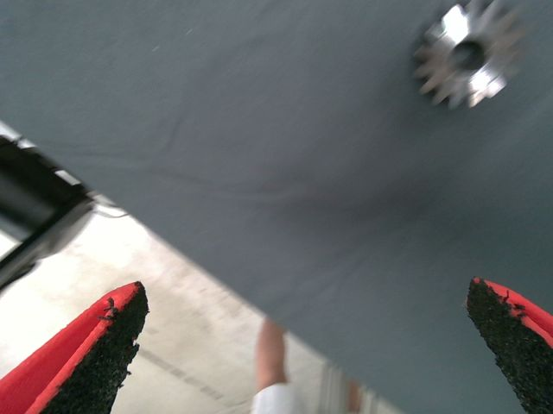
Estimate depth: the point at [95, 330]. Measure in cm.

7.2 centimeters

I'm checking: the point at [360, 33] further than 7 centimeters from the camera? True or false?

True

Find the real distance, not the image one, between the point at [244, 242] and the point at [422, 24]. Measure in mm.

178 millimeters

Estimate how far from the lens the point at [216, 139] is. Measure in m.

0.211 meters

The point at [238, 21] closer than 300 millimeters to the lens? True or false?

True

